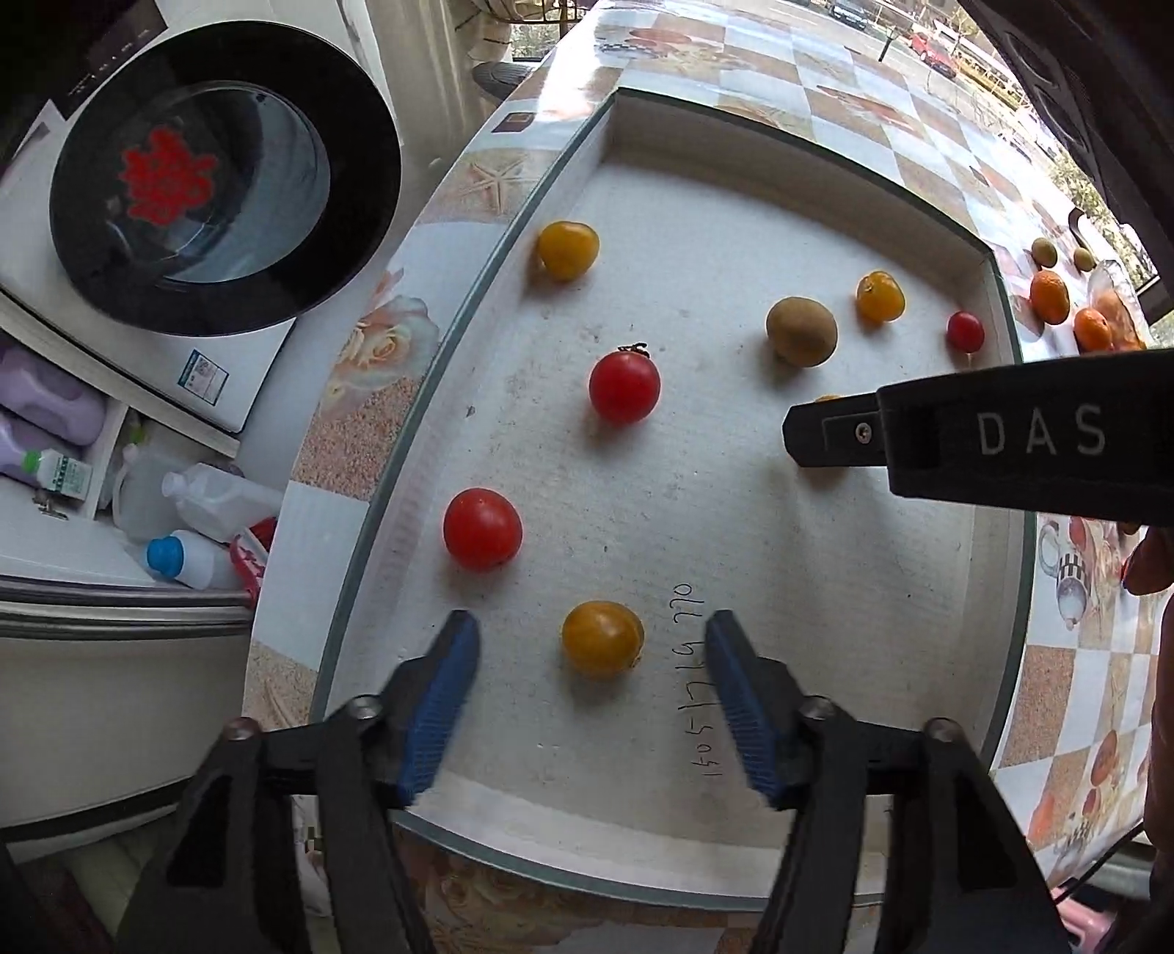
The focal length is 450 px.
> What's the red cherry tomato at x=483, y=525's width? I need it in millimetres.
Something like 21 millimetres.
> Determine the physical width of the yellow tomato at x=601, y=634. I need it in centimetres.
Around 2.1 centimetres across.
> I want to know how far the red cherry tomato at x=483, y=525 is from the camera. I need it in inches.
The red cherry tomato at x=483, y=525 sits about 4.6 inches away.
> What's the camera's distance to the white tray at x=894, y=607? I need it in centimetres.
It's about 12.9 centimetres away.
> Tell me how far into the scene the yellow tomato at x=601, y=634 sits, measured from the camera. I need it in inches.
Approximately 4.3 inches.
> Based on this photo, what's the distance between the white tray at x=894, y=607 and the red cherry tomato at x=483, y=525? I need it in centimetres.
Around 13.8 centimetres, point to point.
